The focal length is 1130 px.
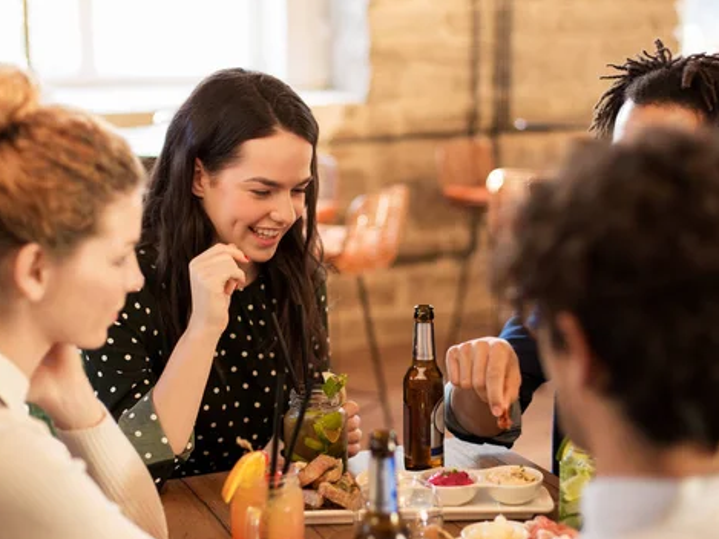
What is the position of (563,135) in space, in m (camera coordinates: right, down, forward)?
(0.97, -0.64, 5.35)

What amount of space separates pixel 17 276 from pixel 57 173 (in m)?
0.12

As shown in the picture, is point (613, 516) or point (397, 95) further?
point (397, 95)

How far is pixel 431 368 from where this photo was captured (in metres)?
1.76

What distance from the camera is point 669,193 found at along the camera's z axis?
0.81 m

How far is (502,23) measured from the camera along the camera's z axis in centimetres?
517

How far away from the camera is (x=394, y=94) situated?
506 cm

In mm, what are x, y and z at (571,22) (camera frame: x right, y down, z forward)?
(991, -1160, 5294)

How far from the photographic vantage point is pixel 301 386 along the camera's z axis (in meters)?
1.78

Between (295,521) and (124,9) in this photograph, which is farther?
(124,9)

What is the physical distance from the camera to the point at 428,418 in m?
1.79

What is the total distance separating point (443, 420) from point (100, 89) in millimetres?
3646

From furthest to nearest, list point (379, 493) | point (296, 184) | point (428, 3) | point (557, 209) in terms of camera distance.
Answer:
point (428, 3)
point (296, 184)
point (379, 493)
point (557, 209)

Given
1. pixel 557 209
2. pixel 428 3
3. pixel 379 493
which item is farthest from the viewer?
pixel 428 3

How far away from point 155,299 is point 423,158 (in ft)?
10.5

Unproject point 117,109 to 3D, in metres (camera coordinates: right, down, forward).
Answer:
(-1.00, -0.66, 4.70)

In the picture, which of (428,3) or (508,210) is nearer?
(508,210)

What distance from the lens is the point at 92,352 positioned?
1961 mm

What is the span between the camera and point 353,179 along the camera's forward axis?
5037 millimetres

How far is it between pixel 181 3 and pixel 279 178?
325cm

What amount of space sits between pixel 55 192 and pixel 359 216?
9.90ft

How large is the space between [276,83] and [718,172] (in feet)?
4.85

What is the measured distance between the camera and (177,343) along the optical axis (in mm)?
1985
